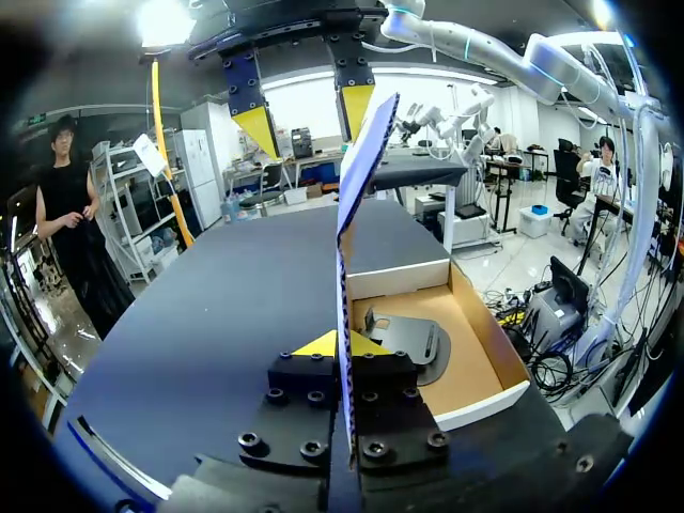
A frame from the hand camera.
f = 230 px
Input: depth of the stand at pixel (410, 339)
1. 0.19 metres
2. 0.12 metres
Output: 1
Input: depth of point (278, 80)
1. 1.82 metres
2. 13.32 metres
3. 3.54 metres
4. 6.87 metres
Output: 3
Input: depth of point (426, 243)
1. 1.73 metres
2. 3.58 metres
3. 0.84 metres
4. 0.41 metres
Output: 4
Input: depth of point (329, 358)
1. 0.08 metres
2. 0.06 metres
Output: 1
